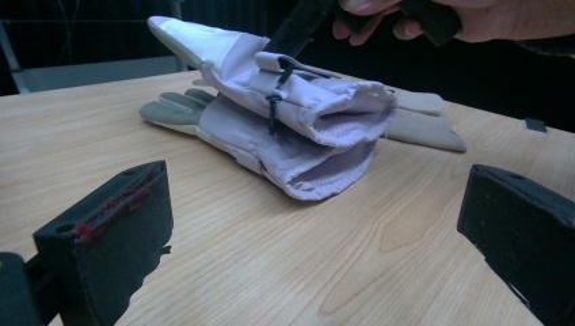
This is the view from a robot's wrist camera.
the surface at (98, 122) or the surface at (243, 95) nearer to camera
the surface at (243, 95)

What's the z-distance of the surface at (473, 22) from the camera? Round it.
0.21 metres

Is distance camera to the surface at (242, 90) smaller than 0.1 metres? Write 1 for yes and 0 for no.
0

The surface at (539, 310) is how far from the camera? Round it.
0.07 metres

Tell me the distance between the camera and the surface at (195, 103). Round it.
0.31 metres

